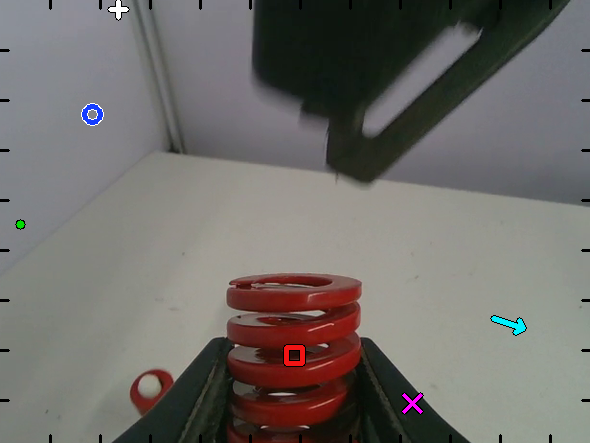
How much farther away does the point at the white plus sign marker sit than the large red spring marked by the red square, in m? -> 0.476 m
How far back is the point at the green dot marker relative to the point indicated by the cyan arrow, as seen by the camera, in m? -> 0.093 m
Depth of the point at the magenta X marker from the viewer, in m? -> 0.068 m
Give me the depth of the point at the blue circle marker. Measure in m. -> 0.538 m
